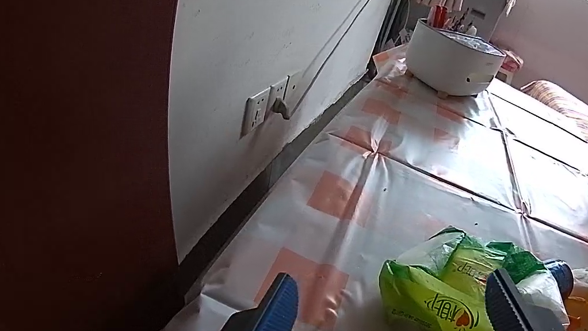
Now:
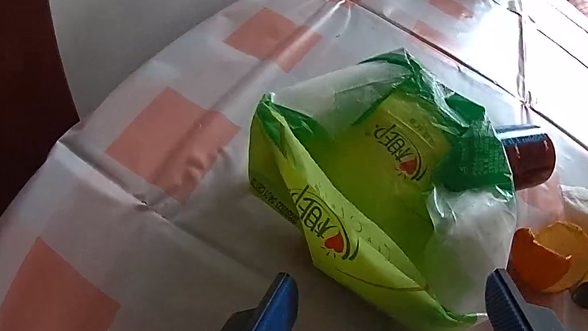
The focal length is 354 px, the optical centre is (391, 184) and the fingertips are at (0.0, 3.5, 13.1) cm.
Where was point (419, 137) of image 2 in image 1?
[483, 265]
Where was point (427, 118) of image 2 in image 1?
[482, 255]
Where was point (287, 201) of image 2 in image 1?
[418, 313]
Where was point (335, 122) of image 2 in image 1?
[435, 266]
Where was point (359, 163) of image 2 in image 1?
[458, 282]
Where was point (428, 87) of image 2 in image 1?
[476, 240]
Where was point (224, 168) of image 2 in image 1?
[349, 305]
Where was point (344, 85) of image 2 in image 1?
[430, 248]
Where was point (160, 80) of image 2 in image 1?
[272, 241]
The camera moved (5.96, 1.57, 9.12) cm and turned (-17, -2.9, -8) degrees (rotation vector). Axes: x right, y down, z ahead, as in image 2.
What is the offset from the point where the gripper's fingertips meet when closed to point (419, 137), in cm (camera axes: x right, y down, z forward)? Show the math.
Match in image 1: (483, 265)
Lens distortion: small
Without the rotation = (483, 265) rotated by (17, 2.9, 8) degrees = (495, 172)
Shift in x = 495 − 419 = 76 px
Pixels from centre = 495 − 391 = 104 px
Depth = (focal length × move right − pixels from centre × move ahead) / shift = (354 × 5.96 − 104 × 9.12) / 76 = (2109.84 − 948.48) / 76 = 1161.36 / 76 = 15.3 cm
Right of the camera = (x − centre x) × depth / focal length = (419 − 391) × 15.3 / 354 = 1.2 cm
Down from the camera = (y − centre y) × depth / focal length = (137 − 184) × 15.3 / 354 = -2.0 cm
From the fingertips = (right, down, depth) − fingertips = (1.2, -2.0, 15.3) − (0.0, 3.5, 13.1) = (1.2, -5.5, 2.2) cm
Between the fingers? no
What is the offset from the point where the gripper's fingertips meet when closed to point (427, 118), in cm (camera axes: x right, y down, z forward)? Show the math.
Match in image 1: (482, 255)
Lens distortion: too large to triangulate
Depth by eye ≈ 16.2 cm
Right of the camera = (x − centre x) × depth / focal length = (427 − 391) × 16.2 / 354 = 1.6 cm
Down from the camera = (y − centre y) × depth / focal length = (118 − 184) × 16.2 / 354 = -3.0 cm
From the fingertips = (right, down, depth) − fingertips = (1.6, -3.0, 16.2) − (0.0, 3.5, 13.1) = (1.6, -6.5, 3.1) cm
Between the fingers? no
